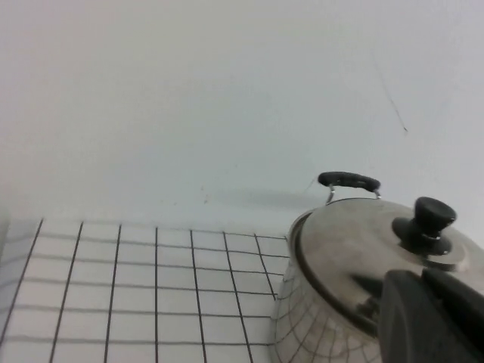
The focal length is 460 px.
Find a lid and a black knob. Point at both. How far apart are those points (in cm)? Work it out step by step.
Lid: pixel (353, 240), depth ≈ 41.4 cm
Black knob: pixel (434, 215), depth ≈ 39.6 cm
Difference in the image plane ≈ 6.8 cm
Depth difference = 41.4 - 39.6 = 1.8 cm
Distance = √(difference in the image plane² + depth difference²) = √(6.8² + 1.8²) = 7.0 cm
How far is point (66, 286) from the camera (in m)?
0.49
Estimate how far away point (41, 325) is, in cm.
44.0
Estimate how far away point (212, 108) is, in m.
0.57
